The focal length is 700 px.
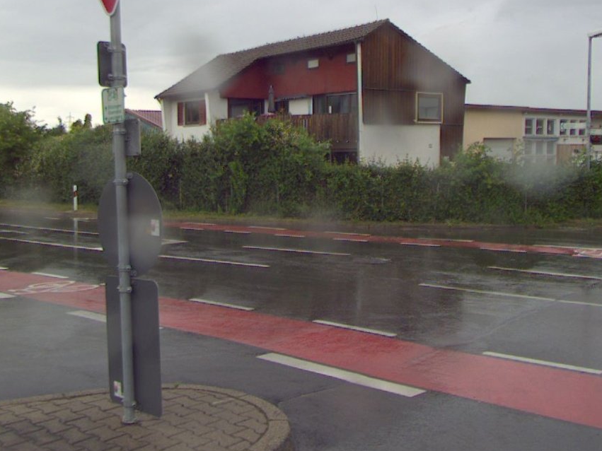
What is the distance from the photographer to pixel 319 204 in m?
24.1

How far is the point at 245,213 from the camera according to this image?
24.6m

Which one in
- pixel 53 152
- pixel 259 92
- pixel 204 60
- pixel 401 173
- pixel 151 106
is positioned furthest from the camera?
pixel 151 106

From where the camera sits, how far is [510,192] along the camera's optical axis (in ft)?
78.3

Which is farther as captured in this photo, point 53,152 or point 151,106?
point 151,106

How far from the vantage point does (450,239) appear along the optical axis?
23474mm

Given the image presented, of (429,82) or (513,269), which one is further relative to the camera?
(429,82)

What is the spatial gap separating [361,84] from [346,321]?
25968mm

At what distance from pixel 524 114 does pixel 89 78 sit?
1722 inches

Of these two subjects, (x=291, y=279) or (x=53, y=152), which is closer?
(x=291, y=279)

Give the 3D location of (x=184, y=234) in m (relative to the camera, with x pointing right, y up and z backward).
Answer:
(-4.76, -0.35, -28.10)

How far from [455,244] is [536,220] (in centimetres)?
262

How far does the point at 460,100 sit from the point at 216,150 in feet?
52.6

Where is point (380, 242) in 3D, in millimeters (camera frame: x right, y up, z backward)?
(2575, -543, -23477)

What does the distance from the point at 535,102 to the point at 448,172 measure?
20.6 meters

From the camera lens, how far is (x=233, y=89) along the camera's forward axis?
37.7 meters

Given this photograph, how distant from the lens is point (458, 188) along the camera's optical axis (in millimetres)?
23389

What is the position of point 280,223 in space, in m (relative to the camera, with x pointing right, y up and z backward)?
(-0.76, 0.08, -24.34)

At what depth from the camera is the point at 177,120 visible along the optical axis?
4013cm

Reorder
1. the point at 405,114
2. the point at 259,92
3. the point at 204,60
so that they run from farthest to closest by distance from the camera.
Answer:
the point at 204,60, the point at 259,92, the point at 405,114

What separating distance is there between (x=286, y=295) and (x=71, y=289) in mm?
16617

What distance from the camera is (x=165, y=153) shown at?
28.1 metres

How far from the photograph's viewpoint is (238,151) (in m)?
26.6
